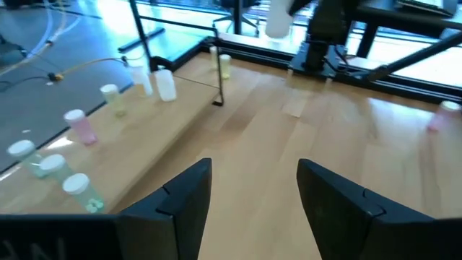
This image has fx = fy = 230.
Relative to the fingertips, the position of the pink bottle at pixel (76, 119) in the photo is higher.
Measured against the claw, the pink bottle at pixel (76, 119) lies left.
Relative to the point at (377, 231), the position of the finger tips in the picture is higher.
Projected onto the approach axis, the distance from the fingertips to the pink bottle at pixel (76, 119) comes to 260 millimeters.
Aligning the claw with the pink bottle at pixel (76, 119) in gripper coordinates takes 264 millimeters left and 53 millimeters down.
